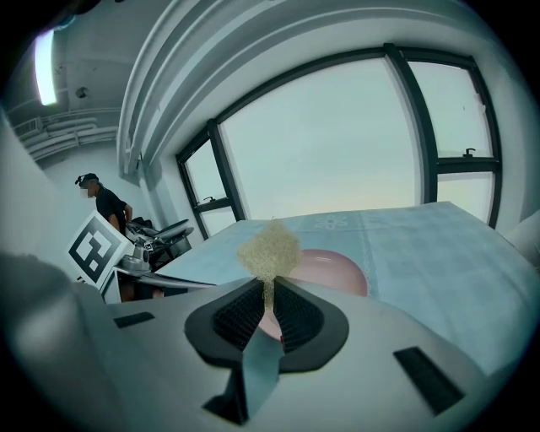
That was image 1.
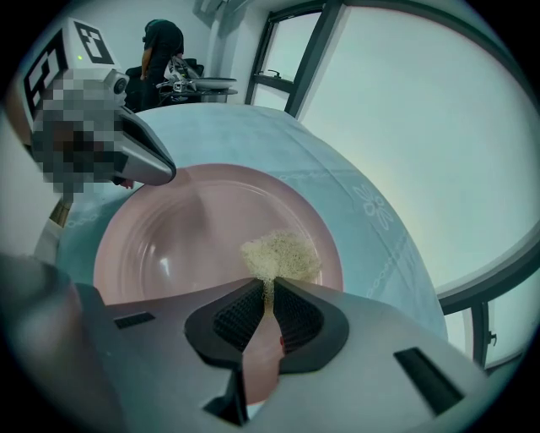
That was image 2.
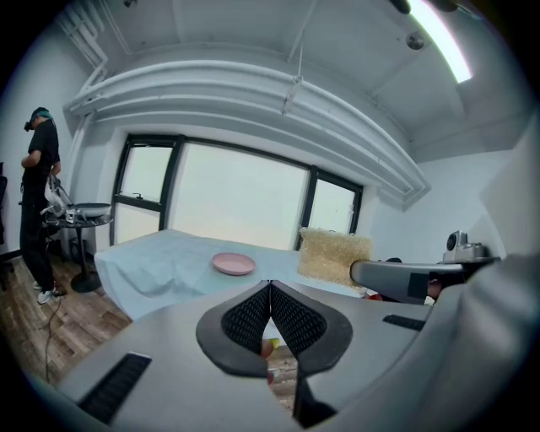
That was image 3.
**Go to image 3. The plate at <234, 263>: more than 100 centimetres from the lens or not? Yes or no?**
No

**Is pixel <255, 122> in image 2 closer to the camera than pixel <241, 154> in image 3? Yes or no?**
Yes

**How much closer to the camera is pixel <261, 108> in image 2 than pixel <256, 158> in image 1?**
58.6 centimetres

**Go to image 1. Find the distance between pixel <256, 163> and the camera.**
114.8 centimetres

